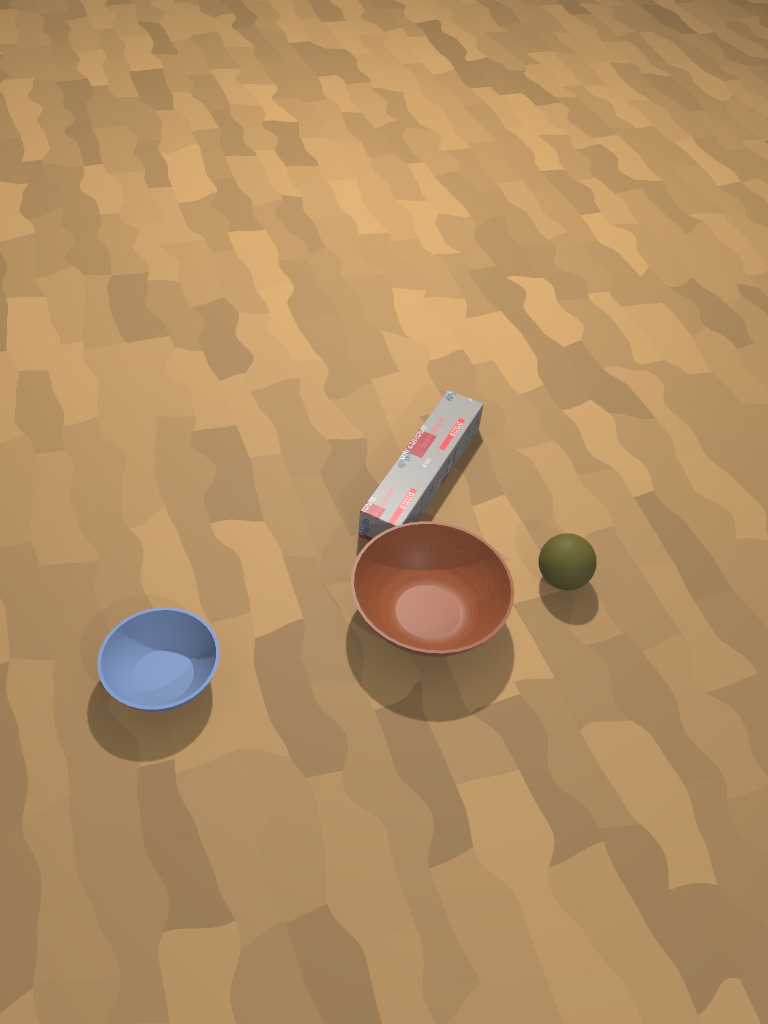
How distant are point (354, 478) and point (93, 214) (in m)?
0.624

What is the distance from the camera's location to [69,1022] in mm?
657

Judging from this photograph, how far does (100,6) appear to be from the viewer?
180.3 cm

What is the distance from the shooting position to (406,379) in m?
1.137

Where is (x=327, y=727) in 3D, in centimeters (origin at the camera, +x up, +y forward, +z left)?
(-19.0, 82.1, 5.0)

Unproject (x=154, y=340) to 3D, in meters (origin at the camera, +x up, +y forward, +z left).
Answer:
(0.212, 1.154, 0.284)

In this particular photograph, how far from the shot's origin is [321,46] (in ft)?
5.740

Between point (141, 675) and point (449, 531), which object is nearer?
point (141, 675)

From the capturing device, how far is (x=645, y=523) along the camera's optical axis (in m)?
1.006

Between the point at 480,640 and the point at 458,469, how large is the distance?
0.263 m

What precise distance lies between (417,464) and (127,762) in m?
0.413

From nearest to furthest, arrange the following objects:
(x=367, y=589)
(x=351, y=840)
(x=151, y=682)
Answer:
(x=351, y=840), (x=151, y=682), (x=367, y=589)

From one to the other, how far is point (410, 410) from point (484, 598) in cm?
29.0

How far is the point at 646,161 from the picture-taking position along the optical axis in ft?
5.049

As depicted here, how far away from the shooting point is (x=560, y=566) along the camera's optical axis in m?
0.901

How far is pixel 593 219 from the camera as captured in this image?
4.621ft

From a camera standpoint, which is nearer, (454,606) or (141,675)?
(141,675)
